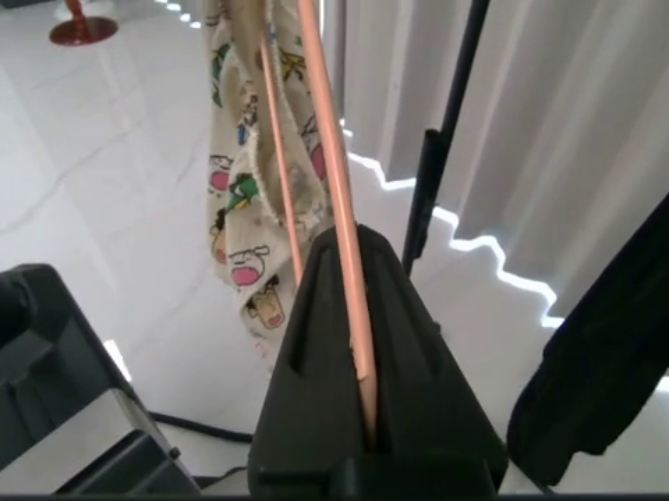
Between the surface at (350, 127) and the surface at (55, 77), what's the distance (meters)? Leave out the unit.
1.504

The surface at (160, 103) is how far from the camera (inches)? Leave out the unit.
78.9

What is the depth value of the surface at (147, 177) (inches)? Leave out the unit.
66.7

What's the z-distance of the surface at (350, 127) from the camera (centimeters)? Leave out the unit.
180.6

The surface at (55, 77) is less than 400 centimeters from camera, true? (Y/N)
Y.

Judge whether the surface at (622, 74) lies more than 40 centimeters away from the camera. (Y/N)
Y.

